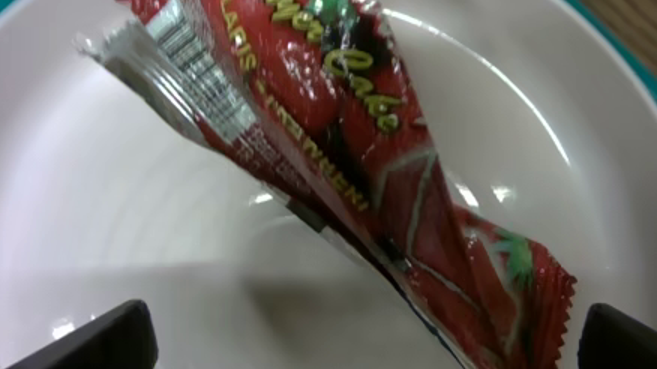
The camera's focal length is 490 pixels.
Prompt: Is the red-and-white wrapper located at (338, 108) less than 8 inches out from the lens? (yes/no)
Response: Yes.

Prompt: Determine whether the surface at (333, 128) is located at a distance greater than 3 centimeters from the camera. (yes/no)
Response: Yes.

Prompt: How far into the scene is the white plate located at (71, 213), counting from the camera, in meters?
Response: The camera is 0.125 meters from the white plate located at (71, 213).

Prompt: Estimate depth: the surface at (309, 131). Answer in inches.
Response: About 3.4 inches.

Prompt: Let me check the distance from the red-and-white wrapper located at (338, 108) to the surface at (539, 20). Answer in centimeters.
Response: About 5.4 centimeters, straight-line.

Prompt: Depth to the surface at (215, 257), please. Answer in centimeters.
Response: Around 12.5 centimeters.

